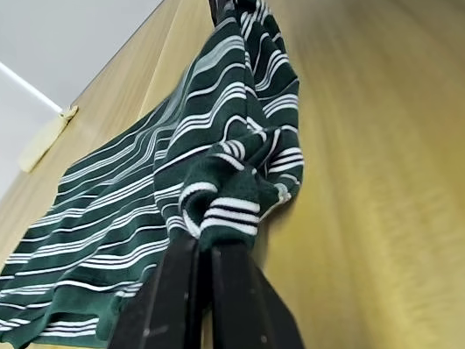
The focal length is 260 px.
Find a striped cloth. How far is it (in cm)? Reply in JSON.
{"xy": [210, 160], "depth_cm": 9.9}
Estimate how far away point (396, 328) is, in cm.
8.6
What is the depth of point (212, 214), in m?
0.09
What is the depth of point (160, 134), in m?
0.23
